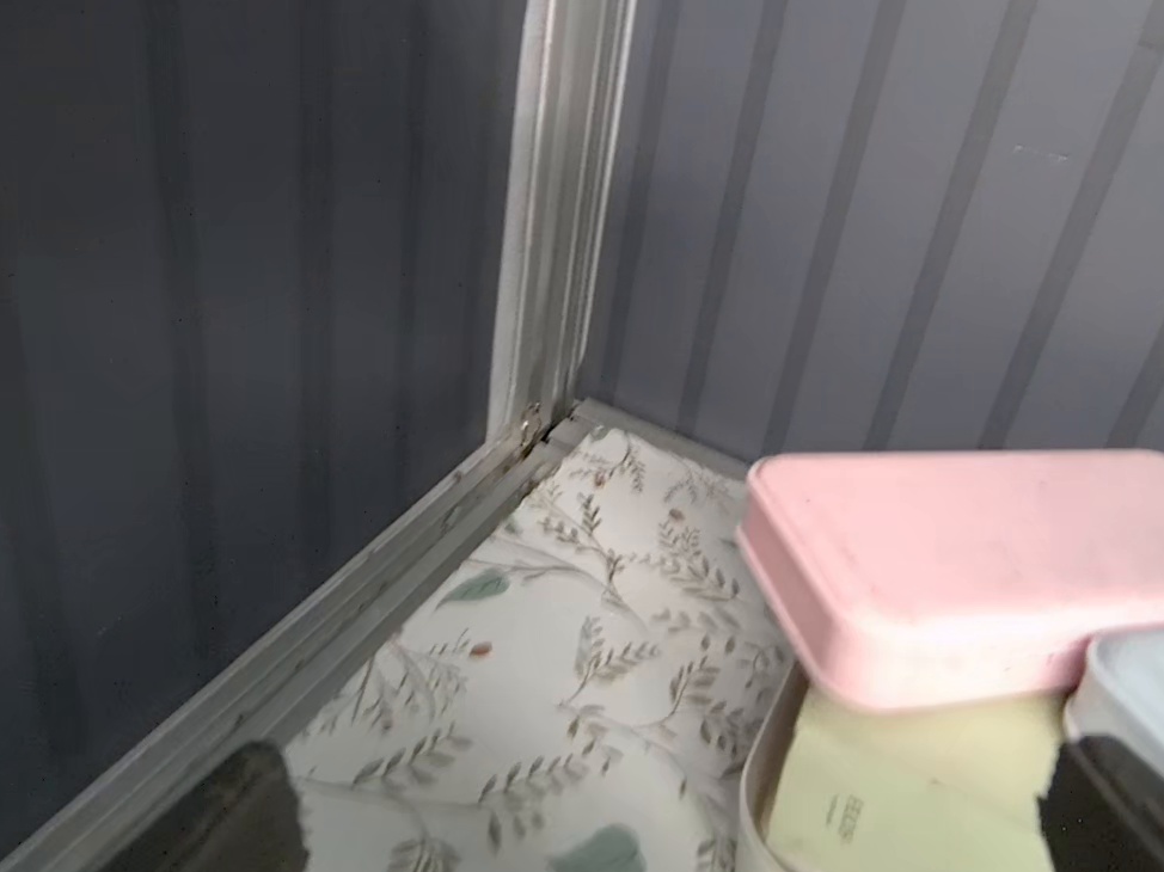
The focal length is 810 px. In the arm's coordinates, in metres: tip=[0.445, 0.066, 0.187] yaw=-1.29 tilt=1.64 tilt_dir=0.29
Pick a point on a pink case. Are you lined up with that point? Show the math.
Pink case: pixel (943, 571)
Where the gripper would land if lowered vertically: below the image
Gap right in the image ~ 0.088 m
Gap up in the image ~ 0.118 m
Image right, in the arm's axes = (cos(yaw), sin(yaw)) = (cos(-1.29), sin(-1.29)) = (0.277, -0.961)
Image up, in the arm's axes = (-sin(yaw), cos(yaw)) = (0.961, 0.277)
Move = gap right * image right + gap up * image up = 0.088 * (0.277, -0.961) + 0.118 * (0.961, 0.277) = (0.138, -0.052) m
Goal = tip + move = (0.445, 0.066) + (0.138, -0.052) = (0.583, 0.014) m
Length of the move = sqrt(0.138**2 + (-0.052)**2) = 0.147 m
Lined up (within 0.02 m)? 0.147 >= 0.02, so no
